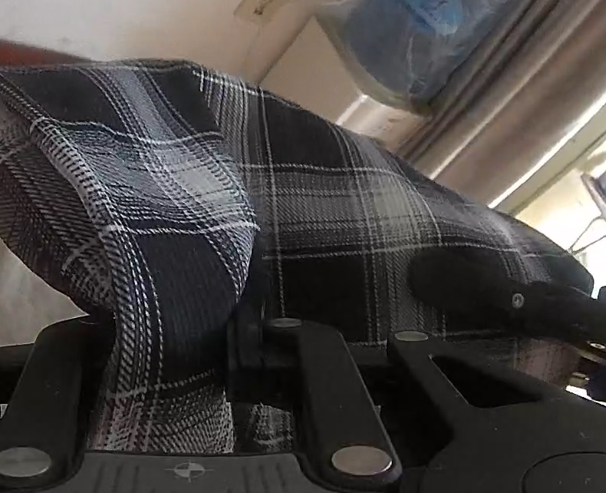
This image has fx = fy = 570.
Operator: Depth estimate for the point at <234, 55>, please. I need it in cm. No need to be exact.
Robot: 111cm, roughly.
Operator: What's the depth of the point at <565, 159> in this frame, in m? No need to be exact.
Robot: 1.27m or so.
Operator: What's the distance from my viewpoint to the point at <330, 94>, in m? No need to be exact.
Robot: Its depth is about 1.05m.
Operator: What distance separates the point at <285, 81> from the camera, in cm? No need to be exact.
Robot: Roughly 113cm.
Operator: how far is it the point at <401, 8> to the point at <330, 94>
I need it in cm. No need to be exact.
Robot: Around 21cm, point to point.
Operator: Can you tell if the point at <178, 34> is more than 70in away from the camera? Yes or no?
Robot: No
